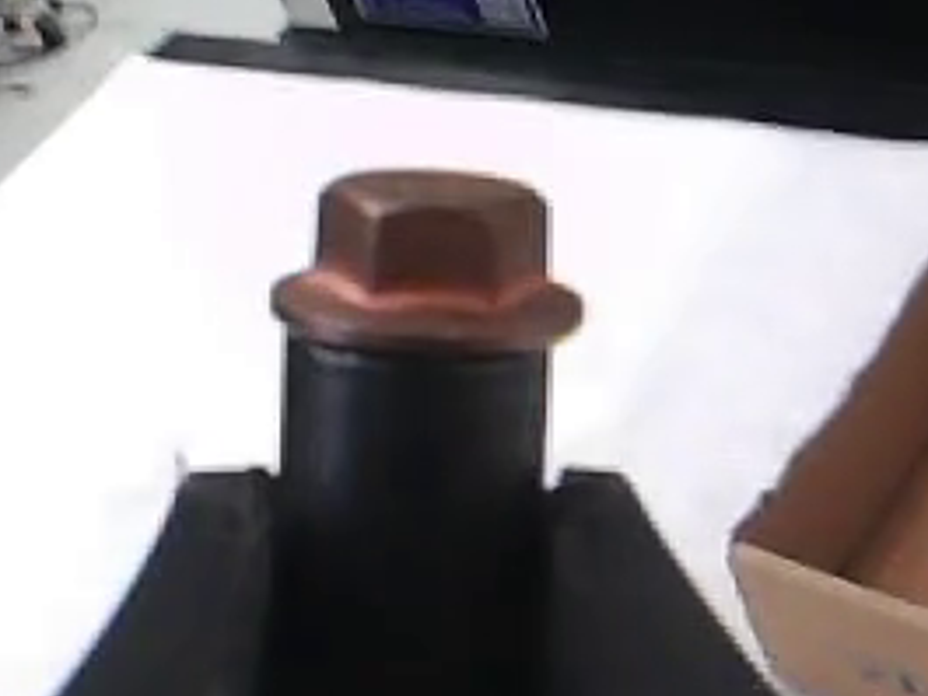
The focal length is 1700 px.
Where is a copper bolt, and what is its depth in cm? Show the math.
Location: (428, 257)
Endpoints: (427, 173), (427, 348)
Size in the image = 348 - 173 = 175 px
Real size ≈ 1.1 cm
Depth = focal length · real size / size in the image = 1700 · 1.1 / 175 = 10.7 cm
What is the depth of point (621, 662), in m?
0.09
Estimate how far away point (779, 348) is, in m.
0.55
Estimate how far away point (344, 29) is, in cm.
89.4
